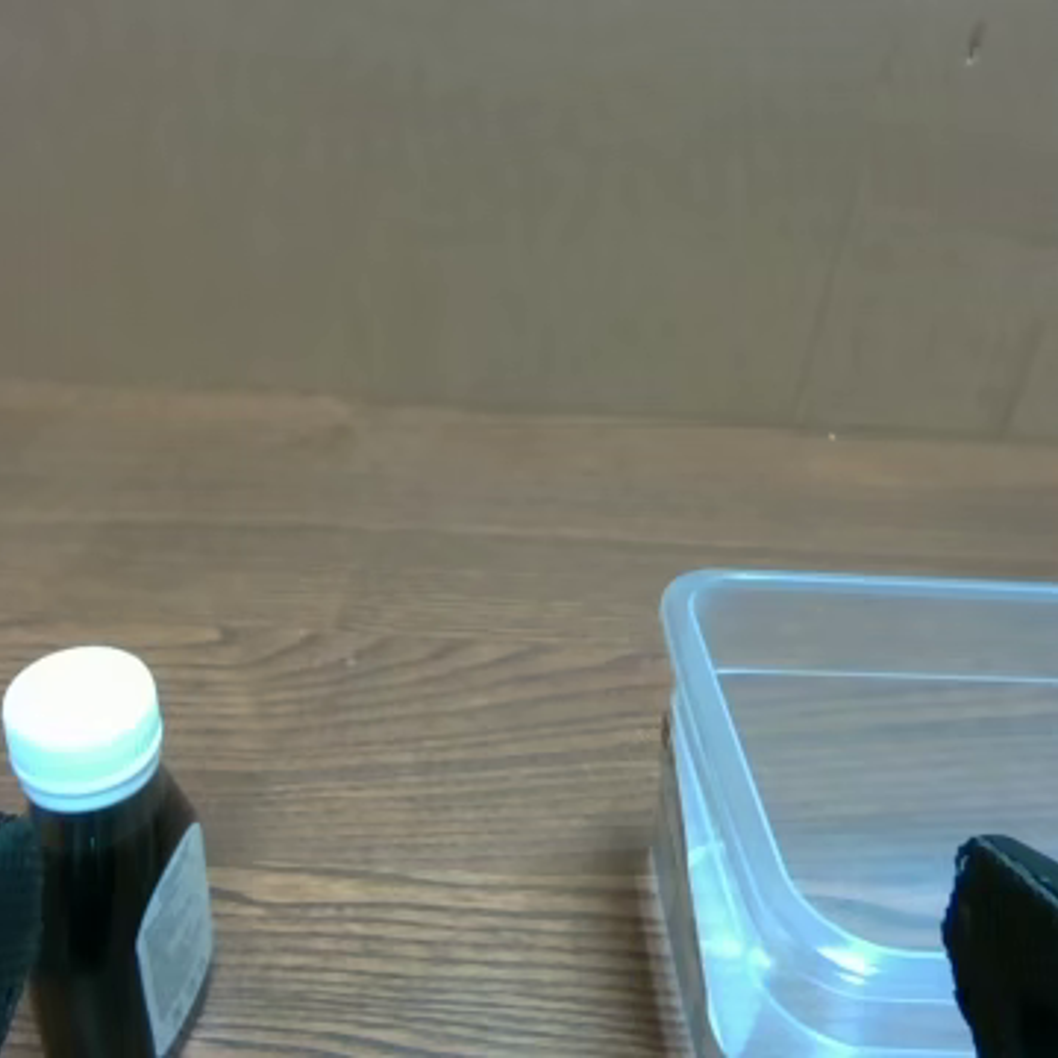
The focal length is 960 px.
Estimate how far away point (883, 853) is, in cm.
31.8
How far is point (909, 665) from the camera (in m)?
0.286
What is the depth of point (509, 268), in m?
0.572
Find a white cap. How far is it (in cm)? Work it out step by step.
Pixel: (80, 700)
Opposite edges: (82, 648), (82, 809)
Size in the image = 809 - 648 = 161 px
Actual size: about 3.4 cm
Depth = focal length * actual size / size in the image = 960 * 3.4 / 161 = 20.3 cm
